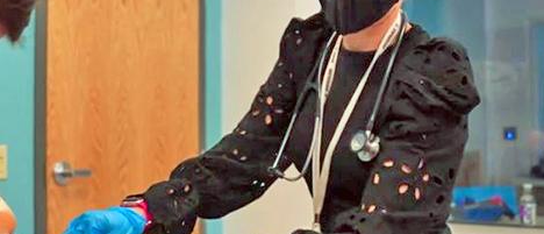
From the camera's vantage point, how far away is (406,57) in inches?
54.6

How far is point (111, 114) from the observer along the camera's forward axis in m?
2.96

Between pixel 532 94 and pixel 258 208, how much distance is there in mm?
1205

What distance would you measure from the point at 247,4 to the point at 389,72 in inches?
86.6

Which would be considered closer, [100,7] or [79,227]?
[79,227]

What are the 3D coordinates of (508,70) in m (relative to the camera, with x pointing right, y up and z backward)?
(0.92, 0.18, -3.19)

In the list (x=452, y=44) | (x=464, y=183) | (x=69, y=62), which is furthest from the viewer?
(x=464, y=183)

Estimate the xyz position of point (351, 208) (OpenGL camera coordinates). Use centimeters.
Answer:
(14, -16, -140)

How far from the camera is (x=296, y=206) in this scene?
11.1ft

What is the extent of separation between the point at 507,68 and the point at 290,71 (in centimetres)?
185

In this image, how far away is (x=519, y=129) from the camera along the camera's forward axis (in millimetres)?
3177

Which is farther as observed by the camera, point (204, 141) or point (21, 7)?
point (204, 141)

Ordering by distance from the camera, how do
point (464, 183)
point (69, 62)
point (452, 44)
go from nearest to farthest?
point (452, 44), point (69, 62), point (464, 183)

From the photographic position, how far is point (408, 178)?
49.0 inches

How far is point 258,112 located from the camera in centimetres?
159

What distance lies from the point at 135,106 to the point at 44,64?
471 mm

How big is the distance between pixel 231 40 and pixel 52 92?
1.04 m

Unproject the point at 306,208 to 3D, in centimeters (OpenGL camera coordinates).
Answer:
(14, -38, -336)

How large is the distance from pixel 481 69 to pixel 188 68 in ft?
3.88

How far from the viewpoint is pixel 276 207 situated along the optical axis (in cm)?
343

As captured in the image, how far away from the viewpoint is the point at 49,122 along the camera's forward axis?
2.72 m

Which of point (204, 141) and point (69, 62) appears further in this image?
point (204, 141)

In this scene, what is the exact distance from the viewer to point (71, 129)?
9.17 feet
